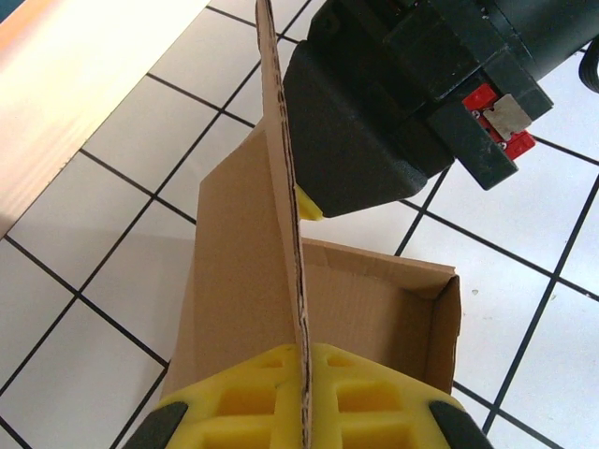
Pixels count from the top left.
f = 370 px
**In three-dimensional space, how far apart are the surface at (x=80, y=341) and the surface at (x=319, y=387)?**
roughly 28.4cm

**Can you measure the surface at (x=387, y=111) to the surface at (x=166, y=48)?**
roughly 34.0cm

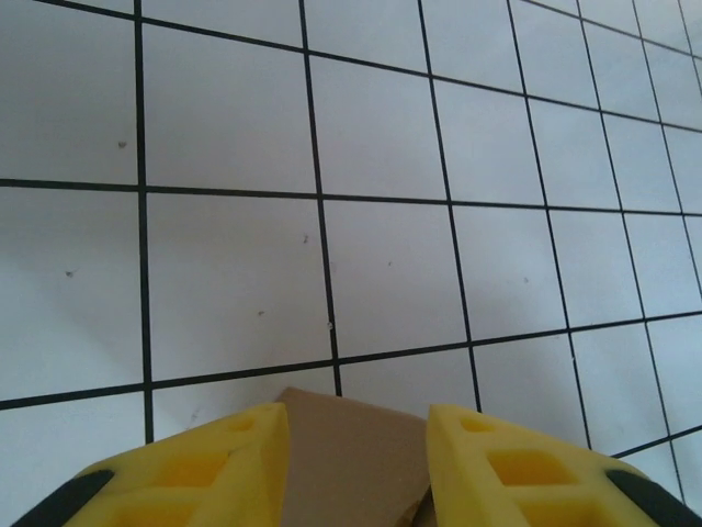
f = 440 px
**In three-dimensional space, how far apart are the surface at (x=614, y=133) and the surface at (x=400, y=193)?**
roughly 26.5cm

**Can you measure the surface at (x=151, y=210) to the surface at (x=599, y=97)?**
roughly 41.7cm

